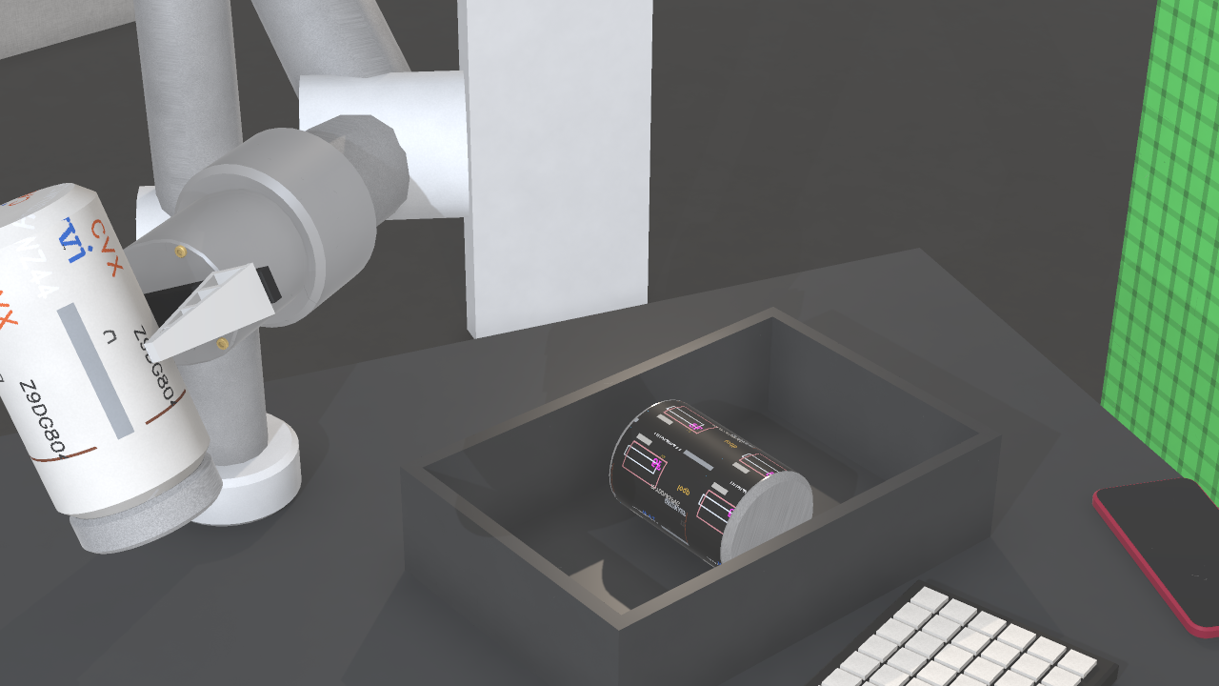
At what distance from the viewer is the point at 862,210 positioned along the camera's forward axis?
12.161 feet

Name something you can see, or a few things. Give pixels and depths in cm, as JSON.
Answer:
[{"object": "jar", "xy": [94, 377], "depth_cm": 80.4}, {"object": "phone", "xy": [1170, 544], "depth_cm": 134.8}]

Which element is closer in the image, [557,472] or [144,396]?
[144,396]

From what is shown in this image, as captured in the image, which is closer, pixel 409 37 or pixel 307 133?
pixel 307 133

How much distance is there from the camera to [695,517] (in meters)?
1.296

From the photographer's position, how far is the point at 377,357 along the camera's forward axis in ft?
10.772

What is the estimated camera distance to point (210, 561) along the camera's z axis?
1340mm

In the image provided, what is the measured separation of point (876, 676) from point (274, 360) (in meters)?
2.155

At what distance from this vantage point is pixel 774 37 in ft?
14.246

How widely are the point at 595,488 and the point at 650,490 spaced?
88 mm

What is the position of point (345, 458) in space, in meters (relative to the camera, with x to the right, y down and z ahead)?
(-0.172, 0.075, 1.438)

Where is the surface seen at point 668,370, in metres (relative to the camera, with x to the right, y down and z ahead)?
(0.037, 0.017, 1.403)

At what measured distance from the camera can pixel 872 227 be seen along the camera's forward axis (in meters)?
3.654

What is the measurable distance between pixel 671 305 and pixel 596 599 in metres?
0.461

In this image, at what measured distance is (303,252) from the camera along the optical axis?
0.907m

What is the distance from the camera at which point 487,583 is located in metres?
1.260

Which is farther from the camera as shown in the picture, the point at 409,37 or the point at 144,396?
the point at 409,37
